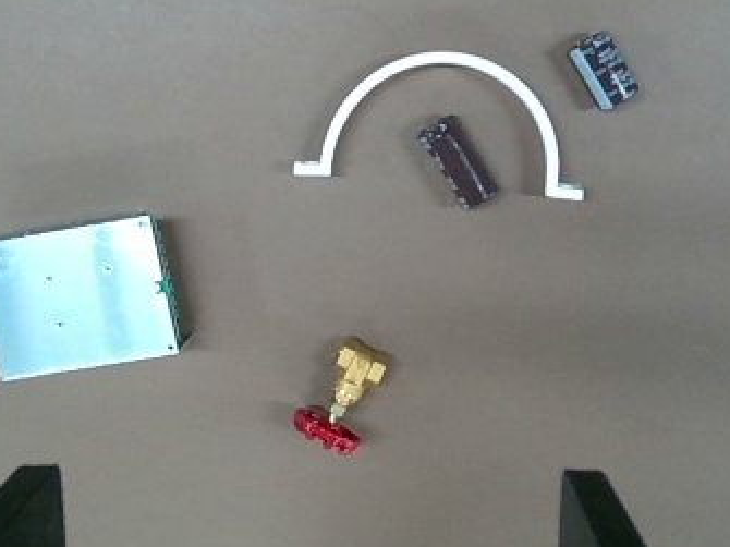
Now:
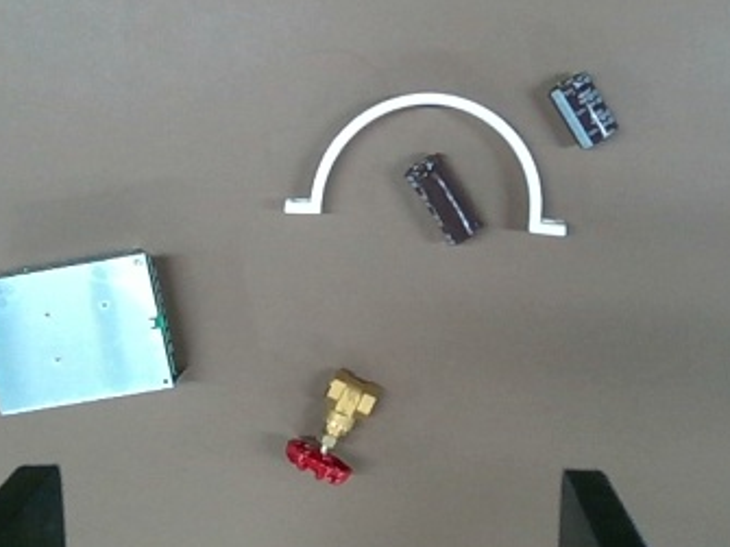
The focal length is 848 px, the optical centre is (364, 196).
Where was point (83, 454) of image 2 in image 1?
[87, 423]
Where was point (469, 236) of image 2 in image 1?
[484, 200]
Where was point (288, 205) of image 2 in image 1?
[297, 168]
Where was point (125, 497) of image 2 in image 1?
[129, 467]
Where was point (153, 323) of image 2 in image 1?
[158, 288]
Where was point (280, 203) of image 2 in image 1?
[289, 166]
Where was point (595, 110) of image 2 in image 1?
[616, 70]
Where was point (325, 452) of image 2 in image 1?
[334, 421]
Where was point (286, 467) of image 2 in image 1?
[294, 436]
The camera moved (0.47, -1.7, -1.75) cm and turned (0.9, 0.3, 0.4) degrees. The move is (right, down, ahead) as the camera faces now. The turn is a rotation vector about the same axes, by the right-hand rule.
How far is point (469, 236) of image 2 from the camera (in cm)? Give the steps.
Same point in image 1: (484, 200)
Lens distortion: small
Without the rotation = (484, 200) rotated by (-0.9, -0.3, -0.4) degrees = (480, 212)
Disparity in y = 212 - 236 = -24 px
Pixels from centre = 212 - 196 = 16 px
Depth = (focal length * move down - pixels from centre * move ahead) / disparity = (848 * (-1.7) - 16 * (-1.75)) / (-24) = (-1441.6 - (-28)) / (-24) = -1413.6 / (-24) = 58.9 cm
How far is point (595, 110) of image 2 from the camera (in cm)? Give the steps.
Same point in image 1: (616, 70)
Lens distortion: small
Without the rotation = (616, 70) rotated by (-0.9, -0.3, -0.4) degrees = (610, 82)
Disparity in y = 82 - 110 = -28 px
Pixels from centre = 82 - 196 = -114 px
Depth = (focal length * move down - pixels from centre * move ahead) / disparity = (848 * (-1.7) - (-114) * (-1.75)) / (-28) = (-1441.6 - 199.5) / (-28) = -1641.1 / (-28) = 58.6 cm
